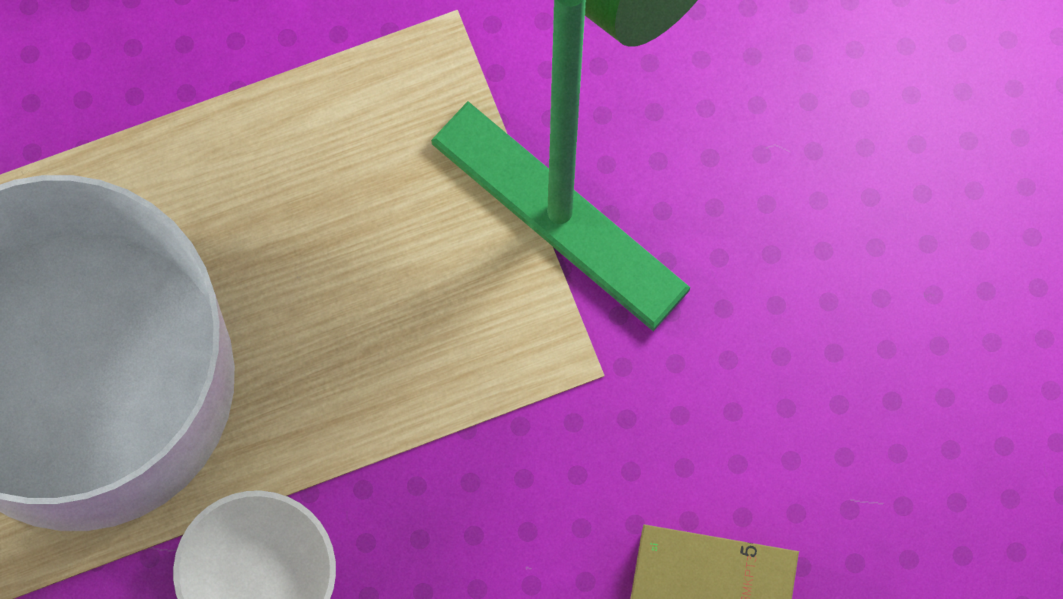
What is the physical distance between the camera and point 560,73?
1.19 m

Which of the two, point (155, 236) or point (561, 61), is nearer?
point (561, 61)

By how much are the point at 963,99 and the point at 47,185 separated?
1.643 ft

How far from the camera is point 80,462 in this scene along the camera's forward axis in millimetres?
1393

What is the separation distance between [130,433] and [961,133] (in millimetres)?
481

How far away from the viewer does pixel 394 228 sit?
1.43 metres

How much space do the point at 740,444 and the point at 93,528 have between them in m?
0.35

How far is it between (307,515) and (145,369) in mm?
124

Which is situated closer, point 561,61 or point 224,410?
point 561,61

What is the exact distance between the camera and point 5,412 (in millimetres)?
1400

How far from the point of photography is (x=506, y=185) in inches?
56.06

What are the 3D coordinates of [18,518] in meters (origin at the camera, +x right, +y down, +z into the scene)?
(-0.268, 0.114, 1.371)

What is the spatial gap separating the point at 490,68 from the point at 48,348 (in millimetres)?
286

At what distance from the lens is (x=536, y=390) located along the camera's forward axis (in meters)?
1.41

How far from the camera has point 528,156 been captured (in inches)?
56.22

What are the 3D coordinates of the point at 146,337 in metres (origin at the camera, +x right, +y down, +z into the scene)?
(-0.206, 0.021, 1.410)

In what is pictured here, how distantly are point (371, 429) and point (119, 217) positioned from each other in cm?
17.4

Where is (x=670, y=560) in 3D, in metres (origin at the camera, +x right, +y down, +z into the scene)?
(0.072, 0.135, 1.358)

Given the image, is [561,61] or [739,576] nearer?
[561,61]

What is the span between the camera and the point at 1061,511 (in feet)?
4.57

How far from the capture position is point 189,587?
4.478 ft
